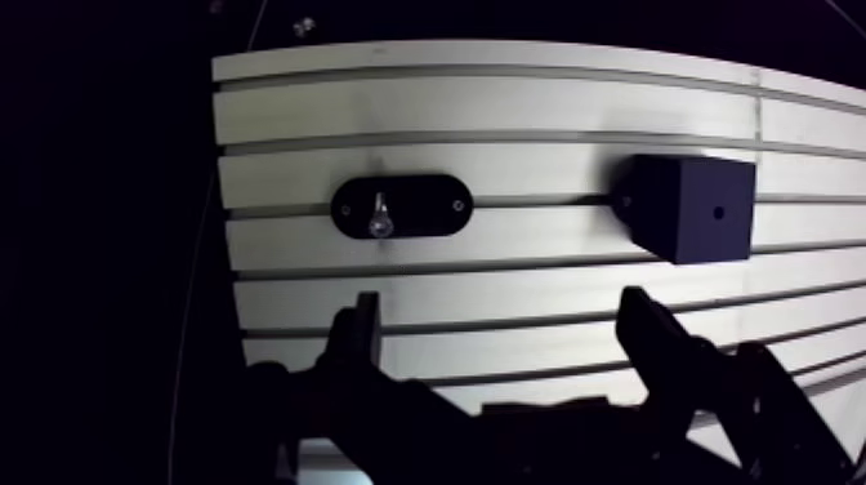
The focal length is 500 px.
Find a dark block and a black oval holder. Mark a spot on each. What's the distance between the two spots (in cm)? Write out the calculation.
Dark block: pixel (684, 212), depth: about 30.8 cm
Black oval holder: pixel (432, 207), depth: about 35.9 cm
Gap across the image: about 17.6 cm
Depth gap = 35.9 - 30.8 = 5.1 cm
Distance = sqrt(gap across the image^2 + depth gap^2) = sqrt(17.6^2 + 5.1^2) = 18.3 cm
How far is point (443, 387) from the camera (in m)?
0.41
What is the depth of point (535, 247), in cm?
38.3
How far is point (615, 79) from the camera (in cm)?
36.0
